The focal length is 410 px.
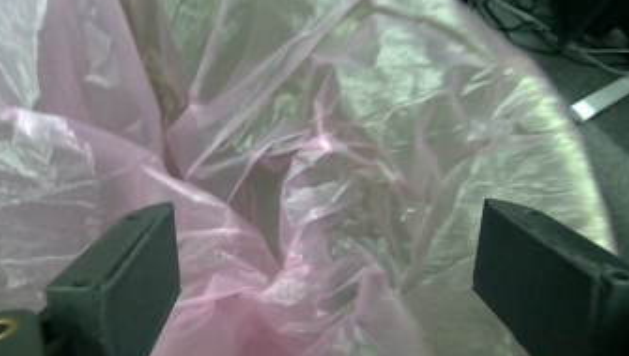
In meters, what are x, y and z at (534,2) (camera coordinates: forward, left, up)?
(1.730, -0.891, 0.714)

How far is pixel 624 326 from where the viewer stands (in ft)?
0.21

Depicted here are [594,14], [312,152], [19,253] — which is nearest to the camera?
[19,253]

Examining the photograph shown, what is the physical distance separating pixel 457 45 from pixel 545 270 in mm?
80

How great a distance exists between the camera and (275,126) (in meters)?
0.14

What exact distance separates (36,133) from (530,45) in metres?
1.81

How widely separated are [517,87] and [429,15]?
0.120 ft

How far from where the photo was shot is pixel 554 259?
7.2cm

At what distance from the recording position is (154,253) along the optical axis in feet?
0.26

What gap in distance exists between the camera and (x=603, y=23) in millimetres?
1627

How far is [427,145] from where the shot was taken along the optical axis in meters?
0.13

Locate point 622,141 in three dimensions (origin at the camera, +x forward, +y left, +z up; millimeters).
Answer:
(1449, -1051, 124)

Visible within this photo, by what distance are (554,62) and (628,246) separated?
721mm

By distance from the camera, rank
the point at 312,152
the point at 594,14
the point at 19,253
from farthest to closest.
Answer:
the point at 594,14 > the point at 312,152 > the point at 19,253

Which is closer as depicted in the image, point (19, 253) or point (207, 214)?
point (19, 253)

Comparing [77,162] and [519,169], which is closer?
[77,162]

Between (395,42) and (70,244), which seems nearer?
(70,244)

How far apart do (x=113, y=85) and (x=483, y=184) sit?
0.399ft

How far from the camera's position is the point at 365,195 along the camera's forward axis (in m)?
0.13

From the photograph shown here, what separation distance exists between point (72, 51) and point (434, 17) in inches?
4.28

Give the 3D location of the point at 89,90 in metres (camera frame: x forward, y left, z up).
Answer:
(0.123, 0.069, 0.027)

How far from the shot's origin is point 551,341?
7.2 centimetres

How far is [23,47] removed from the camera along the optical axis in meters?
0.10
